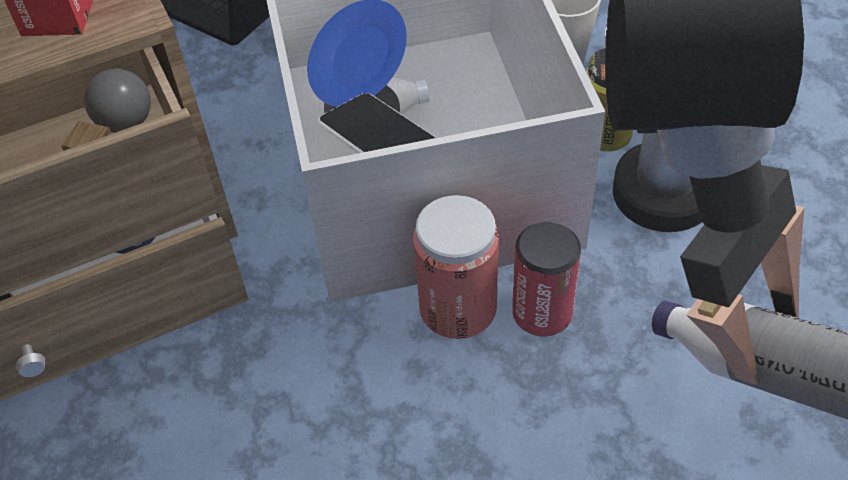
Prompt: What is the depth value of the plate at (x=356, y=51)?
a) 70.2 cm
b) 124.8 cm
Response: b

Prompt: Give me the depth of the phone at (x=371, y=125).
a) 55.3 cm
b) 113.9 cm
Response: b

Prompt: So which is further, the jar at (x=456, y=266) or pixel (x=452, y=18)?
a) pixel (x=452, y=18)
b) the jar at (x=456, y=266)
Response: a

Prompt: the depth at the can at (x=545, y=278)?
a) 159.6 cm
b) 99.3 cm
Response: b

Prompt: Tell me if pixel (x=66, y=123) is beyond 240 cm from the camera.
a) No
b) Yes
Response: a

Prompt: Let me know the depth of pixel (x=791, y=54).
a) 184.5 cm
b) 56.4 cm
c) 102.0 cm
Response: b

